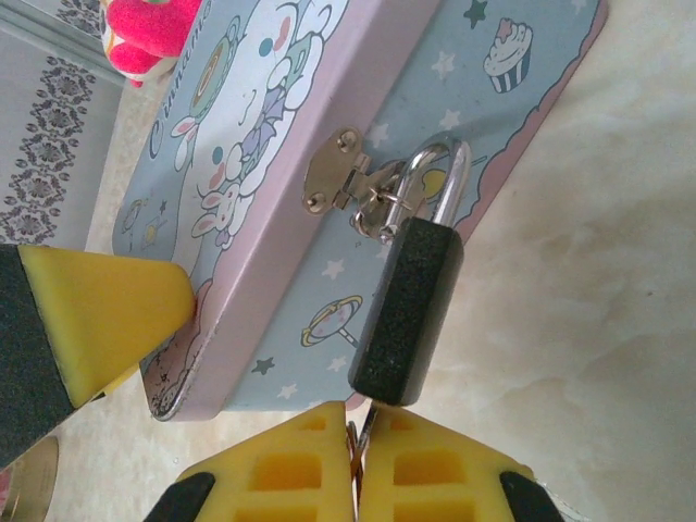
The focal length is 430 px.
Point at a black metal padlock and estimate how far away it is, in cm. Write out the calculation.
Location: (389, 364)
Edge pixels: (386, 262), (455, 279)
Span in the image = sqrt((455 - 386)^2 + (279 - 262)^2) = 71 px
Physical span ≈ 1.2 cm
Distance from the camera = focal length * physical span / span in the image = 430 * 1.2 / 71 = 7.3 cm
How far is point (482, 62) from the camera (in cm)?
11.1
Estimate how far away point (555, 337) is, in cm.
11.8
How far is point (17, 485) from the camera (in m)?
0.441
